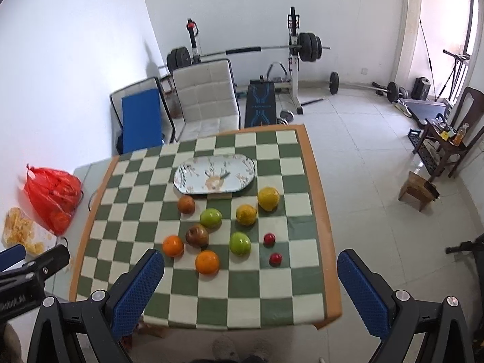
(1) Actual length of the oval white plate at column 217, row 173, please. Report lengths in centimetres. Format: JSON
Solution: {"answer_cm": 28.5}
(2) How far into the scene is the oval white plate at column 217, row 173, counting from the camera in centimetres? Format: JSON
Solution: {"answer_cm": 71.1}
